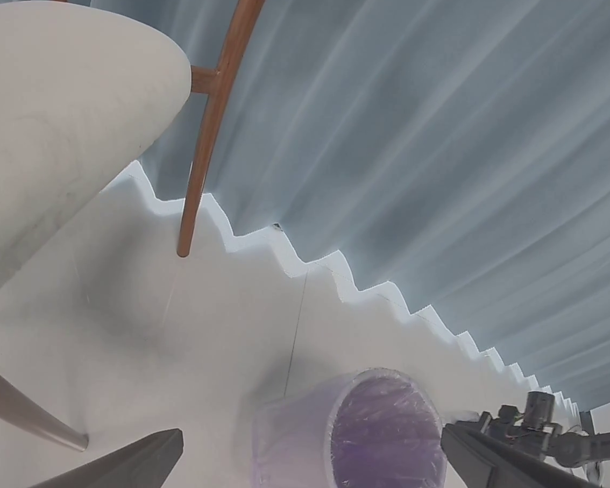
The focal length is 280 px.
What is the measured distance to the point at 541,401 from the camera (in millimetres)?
412

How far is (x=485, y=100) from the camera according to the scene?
0.469 m

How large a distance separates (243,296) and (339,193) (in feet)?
1.029

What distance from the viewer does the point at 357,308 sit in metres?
0.801

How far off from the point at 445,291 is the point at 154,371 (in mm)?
780

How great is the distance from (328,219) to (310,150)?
159mm

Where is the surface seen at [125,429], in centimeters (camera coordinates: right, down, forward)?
(-30.2, 29.3, 34.4)

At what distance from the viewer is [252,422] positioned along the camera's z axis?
0.472m

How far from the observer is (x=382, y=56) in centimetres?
42.2

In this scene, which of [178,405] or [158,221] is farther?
[158,221]

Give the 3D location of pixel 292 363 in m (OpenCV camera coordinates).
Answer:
(-0.028, 0.273, 0.597)

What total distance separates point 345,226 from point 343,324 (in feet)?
0.896

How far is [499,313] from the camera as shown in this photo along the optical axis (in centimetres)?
78.1

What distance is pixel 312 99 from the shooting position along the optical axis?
0.452 meters

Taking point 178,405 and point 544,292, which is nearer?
point 178,405

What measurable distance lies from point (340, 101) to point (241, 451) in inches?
26.13

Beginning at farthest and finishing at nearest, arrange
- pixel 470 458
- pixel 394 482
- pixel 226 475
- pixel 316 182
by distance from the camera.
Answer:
pixel 316 182 > pixel 226 475 > pixel 394 482 > pixel 470 458

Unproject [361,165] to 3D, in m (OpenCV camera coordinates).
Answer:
(0.108, -0.154, 0.539)

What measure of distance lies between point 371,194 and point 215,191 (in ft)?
1.236

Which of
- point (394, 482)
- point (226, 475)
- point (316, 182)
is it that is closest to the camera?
point (394, 482)

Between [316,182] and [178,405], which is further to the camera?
[316,182]

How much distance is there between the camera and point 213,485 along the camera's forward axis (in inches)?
14.31

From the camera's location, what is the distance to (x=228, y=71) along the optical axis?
12.64 inches
